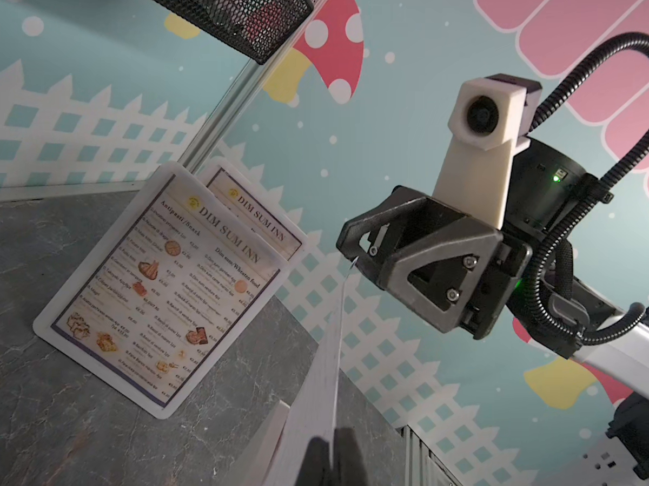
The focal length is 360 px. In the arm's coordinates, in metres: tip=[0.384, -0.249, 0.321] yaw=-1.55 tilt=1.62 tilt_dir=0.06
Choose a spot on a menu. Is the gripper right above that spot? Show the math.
Menu: pixel (157, 311)
Where the gripper would land: below the image
Error right in the image ≈ -0.051 m
Error up in the image ≈ 0.265 m
Image right, in the arm's axes = (cos(yaw), sin(yaw)) = (cos(-1.55), sin(-1.55)) = (0.021, -1.000)
Image up, in the arm's axes = (-sin(yaw), cos(yaw)) = (1.000, 0.021)
Move = error right × image right + error up × image up = -0.051 × (0.021, -1.000) + 0.265 × (1.000, 0.021) = (0.264, 0.057) m
Target = tip + move = (0.384, -0.249) + (0.264, 0.057) = (0.648, -0.192) m
Distance to move = √(0.264² + 0.057²) = 0.270 m
Lined up (within 0.02 m)? 0.270 ≥ 0.02, so no
